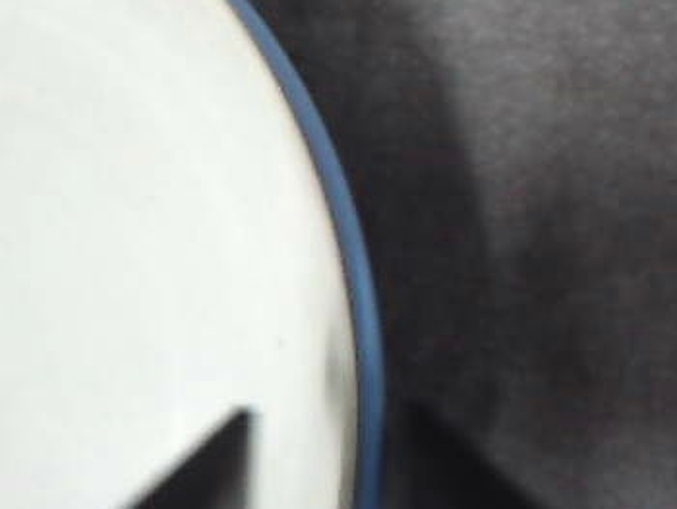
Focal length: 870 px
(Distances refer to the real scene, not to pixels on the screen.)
Q1. What distance separates the spot at [51, 93] from the spot at [629, 225]?
A1. The distance is about 10.7 centimetres.

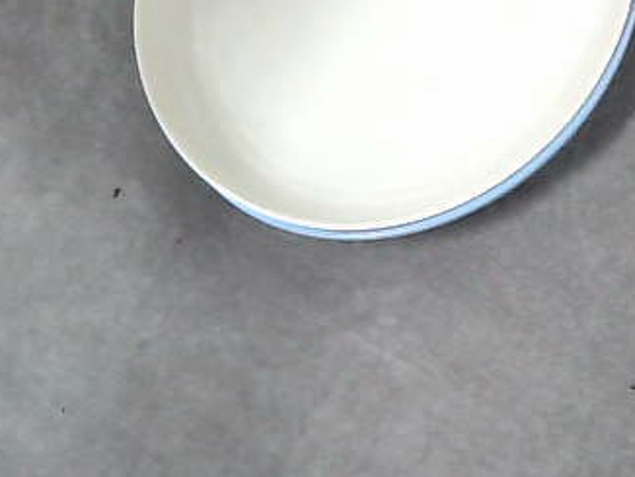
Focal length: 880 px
Q2. What distance separates the spot at [624, 440] from the spot at [172, 396]?
A2. The distance is about 18.1 centimetres.

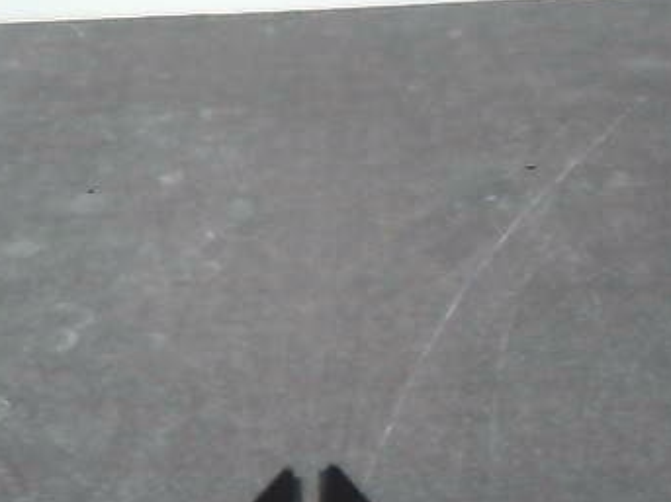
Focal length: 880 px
Q3. What distance separates the spot at [112, 276] from the spot at [167, 239]?
A3. The distance is about 3.6 centimetres.

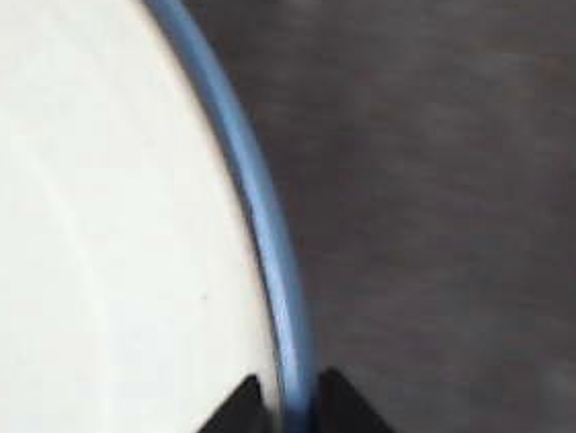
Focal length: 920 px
Q4. What distance separates the spot at [177, 115] from the spot at [259, 224]?
A4. The distance is about 2.8 centimetres.

